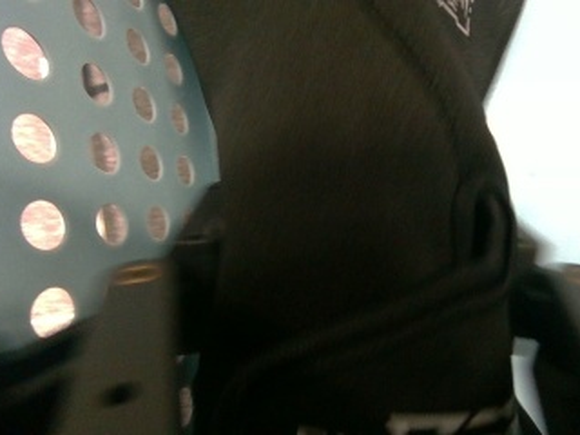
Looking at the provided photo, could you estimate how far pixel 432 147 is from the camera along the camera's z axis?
0.255 ft

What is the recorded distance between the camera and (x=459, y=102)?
7.8cm

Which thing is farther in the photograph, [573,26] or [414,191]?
[573,26]

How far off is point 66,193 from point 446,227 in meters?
0.073

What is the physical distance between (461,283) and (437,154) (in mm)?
26

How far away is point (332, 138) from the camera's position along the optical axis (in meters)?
0.079

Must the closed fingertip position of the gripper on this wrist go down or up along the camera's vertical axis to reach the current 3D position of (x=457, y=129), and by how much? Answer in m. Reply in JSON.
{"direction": "up", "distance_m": 0.020}

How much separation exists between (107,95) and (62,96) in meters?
0.012

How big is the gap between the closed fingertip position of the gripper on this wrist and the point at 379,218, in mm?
33

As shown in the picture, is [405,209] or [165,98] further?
[165,98]

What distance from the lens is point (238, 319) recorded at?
0.270 feet

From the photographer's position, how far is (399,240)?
7.7cm

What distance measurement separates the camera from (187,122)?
117mm

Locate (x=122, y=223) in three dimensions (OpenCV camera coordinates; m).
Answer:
(-0.036, 0.001, 0.086)

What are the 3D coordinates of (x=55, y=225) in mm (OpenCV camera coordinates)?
(-41, 1, 72)

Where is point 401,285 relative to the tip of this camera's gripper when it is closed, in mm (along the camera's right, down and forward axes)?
(5, 11, -35)

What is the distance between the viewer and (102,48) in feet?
0.289

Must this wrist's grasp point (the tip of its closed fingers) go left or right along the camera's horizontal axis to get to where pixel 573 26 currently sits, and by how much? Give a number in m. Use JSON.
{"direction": "right", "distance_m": 0.062}

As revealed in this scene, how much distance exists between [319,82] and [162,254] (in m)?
0.050

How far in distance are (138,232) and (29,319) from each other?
3.1cm

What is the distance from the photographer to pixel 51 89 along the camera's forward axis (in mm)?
74

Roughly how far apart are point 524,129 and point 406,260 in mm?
62

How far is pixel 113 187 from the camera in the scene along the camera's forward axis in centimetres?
8.6

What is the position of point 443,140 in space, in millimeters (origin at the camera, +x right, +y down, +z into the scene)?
(31, -16, 78)

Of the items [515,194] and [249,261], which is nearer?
[249,261]
